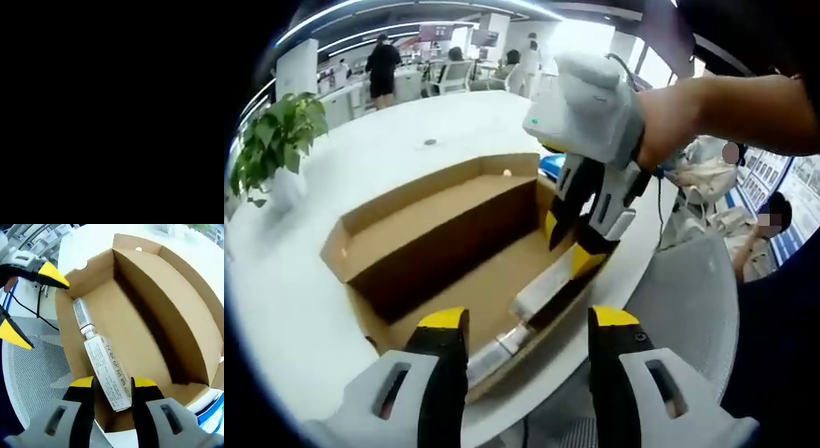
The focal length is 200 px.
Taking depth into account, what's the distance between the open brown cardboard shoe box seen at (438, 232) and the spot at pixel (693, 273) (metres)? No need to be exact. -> Around 0.38 meters
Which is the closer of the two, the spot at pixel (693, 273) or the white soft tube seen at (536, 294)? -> The white soft tube seen at (536, 294)
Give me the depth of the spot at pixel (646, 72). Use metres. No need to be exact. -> Around 2.71 meters
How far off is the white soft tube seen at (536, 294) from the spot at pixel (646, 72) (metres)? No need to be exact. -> Around 4.82 meters
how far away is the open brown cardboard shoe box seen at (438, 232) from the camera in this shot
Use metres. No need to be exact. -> Around 0.20 meters
